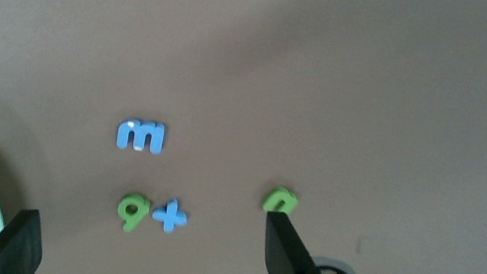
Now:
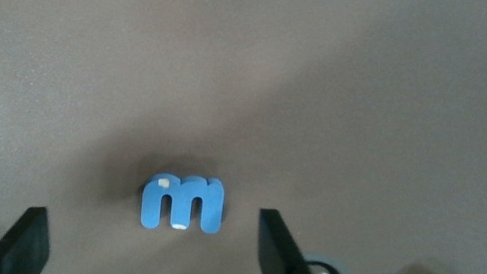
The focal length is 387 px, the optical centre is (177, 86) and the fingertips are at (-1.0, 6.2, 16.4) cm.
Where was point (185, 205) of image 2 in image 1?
[142, 137]
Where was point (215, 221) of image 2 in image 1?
[158, 147]
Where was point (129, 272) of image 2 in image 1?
[108, 171]
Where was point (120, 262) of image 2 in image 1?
[103, 166]
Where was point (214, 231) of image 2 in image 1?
[157, 152]
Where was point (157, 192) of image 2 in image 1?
[126, 129]
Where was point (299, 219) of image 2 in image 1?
[208, 150]
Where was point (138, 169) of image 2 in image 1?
[116, 115]
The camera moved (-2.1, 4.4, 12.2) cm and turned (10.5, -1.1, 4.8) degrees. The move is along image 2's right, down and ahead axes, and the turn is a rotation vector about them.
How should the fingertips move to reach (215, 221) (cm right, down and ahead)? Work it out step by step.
Same point in image 1: (158, 147)
Lens distortion: small
With the camera's turn undone = (158, 147) rotated by (-10.5, 1.1, -4.8) degrees = (173, 224)
Disparity in x = 173 − 215 = -42 px
Pixels from centre = 173 − 177 = -4 px
Depth = (focal length × move right − pixels from centre × move ahead) / disparity = (387 × (-2.1) − (-4) × 12.2) / (-42) = (-812.7 − (-48.8)) / (-42) = -763.9 / (-42) = 18.2 cm
Right of the camera = (x − centre x) × depth / focal length = (215 − 177) × 18.2 / 387 = 1.8 cm
Down from the camera = (y − centre y) × depth / focal length = (221 − 86) × 18.2 / 387 = 6.3 cm
From the fingertips = (right, down, depth) − fingertips = (1.8, 6.3, 18.2) − (-1.0, 6.2, 16.4) = (2.8, 0.1, 1.8) cm
Would closing now pinch that exact spot? no
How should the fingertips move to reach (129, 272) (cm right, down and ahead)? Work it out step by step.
Same point in image 1: (108, 171)
Lens distortion: small, but the shift is too small to rely on once the turn is undone
Estimated depth ≈ 18.6 cm
Right of the camera = (x − centre x) × depth / focal length = (129 − 177) × 18.6 / 387 = -2.3 cm
Down from the camera = (y − centre y) × depth / focal length = (272 − 86) × 18.6 / 387 = 8.9 cm
From the fingertips = (right, down, depth) − fingertips = (-2.3, 8.9, 18.6) − (-1.0, 6.2, 16.4) = (-1.3, 2.7, 2.2) cm
Would closing now pinch that exact spot? no
